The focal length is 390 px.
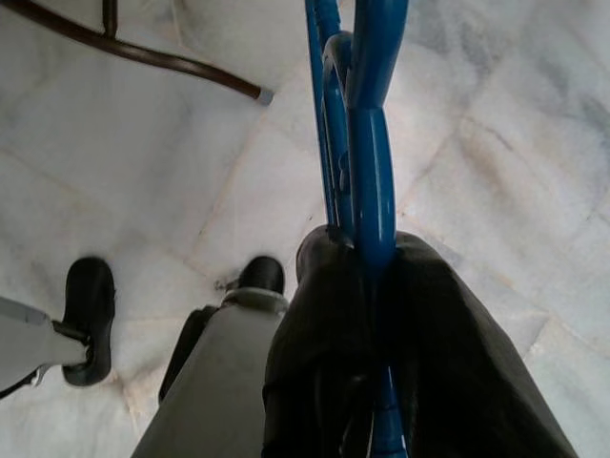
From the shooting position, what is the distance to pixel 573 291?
2.198 ft

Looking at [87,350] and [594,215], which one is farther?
[594,215]

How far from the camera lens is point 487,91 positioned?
646 mm

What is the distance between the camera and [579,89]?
0.662 metres

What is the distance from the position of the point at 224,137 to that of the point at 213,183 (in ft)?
0.245

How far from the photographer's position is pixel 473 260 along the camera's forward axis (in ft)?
2.138

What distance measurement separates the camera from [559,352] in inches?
26.38

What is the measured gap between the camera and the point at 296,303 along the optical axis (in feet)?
0.221

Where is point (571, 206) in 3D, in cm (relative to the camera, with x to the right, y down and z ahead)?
(45.9, -3.4, 66.7)

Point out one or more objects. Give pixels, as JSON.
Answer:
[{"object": "blue hanger", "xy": [363, 123]}]

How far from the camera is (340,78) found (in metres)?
0.078

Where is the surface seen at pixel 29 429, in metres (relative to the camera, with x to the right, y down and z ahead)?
(-0.438, 0.320, 0.602)

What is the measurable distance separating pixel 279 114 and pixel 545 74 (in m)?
0.460

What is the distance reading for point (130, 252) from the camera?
0.605 m

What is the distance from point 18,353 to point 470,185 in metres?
0.662

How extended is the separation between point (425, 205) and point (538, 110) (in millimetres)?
259
